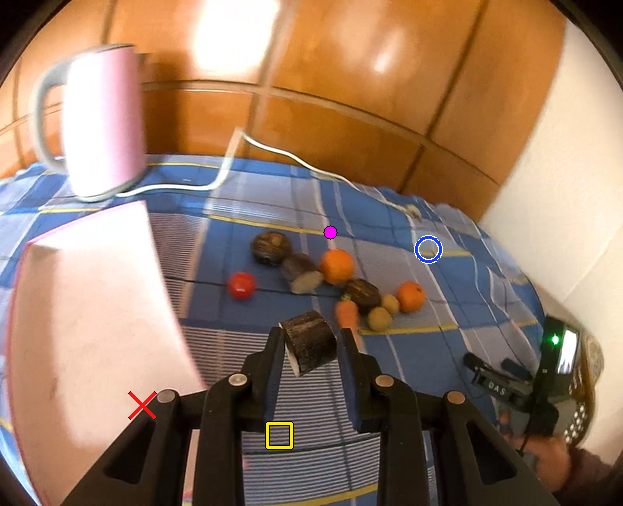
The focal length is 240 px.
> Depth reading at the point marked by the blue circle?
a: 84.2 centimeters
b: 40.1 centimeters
b
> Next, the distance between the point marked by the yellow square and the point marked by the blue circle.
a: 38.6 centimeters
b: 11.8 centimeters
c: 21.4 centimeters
a
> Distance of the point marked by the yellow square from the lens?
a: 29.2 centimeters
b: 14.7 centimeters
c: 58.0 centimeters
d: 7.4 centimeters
b
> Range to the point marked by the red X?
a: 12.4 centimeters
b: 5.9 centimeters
a
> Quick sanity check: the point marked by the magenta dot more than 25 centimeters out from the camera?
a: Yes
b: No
a
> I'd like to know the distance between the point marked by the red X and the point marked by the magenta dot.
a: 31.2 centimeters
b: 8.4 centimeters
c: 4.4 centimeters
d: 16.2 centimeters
a
